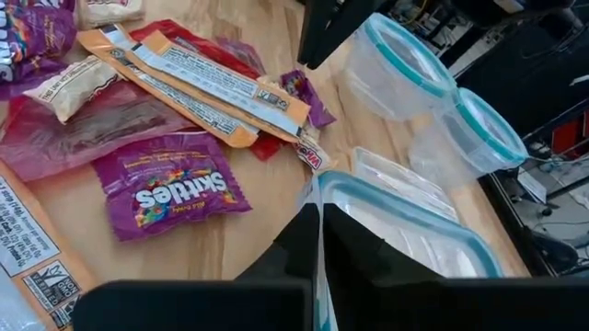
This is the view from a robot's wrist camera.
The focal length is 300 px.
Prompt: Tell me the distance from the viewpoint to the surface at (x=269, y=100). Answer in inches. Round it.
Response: 10 inches

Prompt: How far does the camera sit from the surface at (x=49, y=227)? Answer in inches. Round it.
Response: 6 inches

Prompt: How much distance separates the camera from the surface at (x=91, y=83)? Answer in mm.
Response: 190 millimeters

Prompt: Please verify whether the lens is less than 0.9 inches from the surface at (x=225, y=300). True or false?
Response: False

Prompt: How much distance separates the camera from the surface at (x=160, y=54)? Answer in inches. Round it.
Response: 10 inches

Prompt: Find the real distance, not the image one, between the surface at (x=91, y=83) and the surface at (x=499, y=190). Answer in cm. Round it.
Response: 51 centimeters

